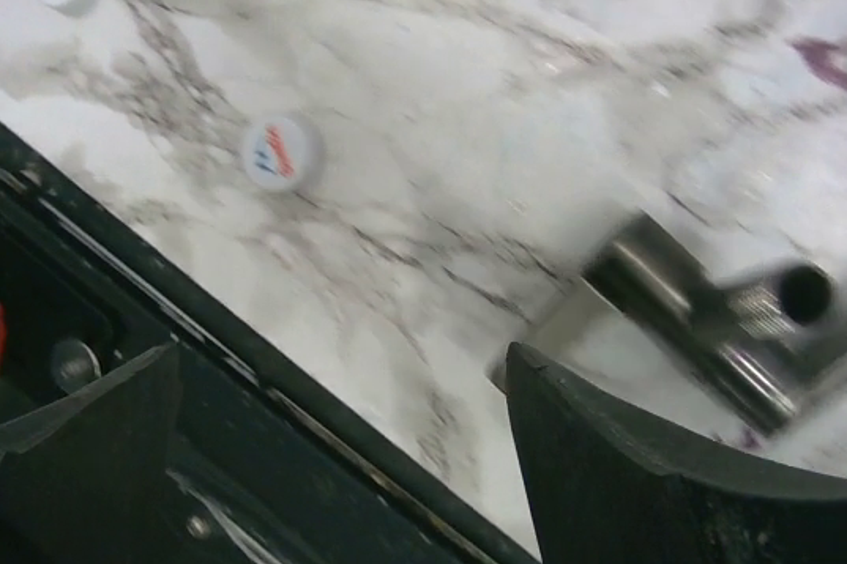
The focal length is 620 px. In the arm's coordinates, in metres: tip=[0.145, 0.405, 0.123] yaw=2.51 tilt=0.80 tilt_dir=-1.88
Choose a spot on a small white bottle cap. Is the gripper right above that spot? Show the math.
Small white bottle cap: pixel (284, 147)
Going straight down, the gripper lands at: (437, 297)
Gap right in the picture ≈ -0.059 m
Gap up in the picture ≈ 0.062 m
Picture right, in the arm's axes = (cos(yaw), sin(yaw)) = (cos(2.51), sin(2.51)) = (-0.807, 0.590)
Picture up, in the arm's axes = (-sin(yaw), cos(yaw)) = (-0.590, -0.807)
Move = gap right * picture right + gap up * picture up = -0.059 * (-0.807, 0.590) + 0.062 * (-0.590, -0.807) = (0.011, -0.085) m
New position = tip + move = (0.145, 0.405) + (0.011, -0.085) = (0.156, 0.320) m
Length of the move = sqrt(0.011^2 + (-0.085)^2) = 0.086 m
Lined up (within 0.02 m)? 0.086 >= 0.02, so no
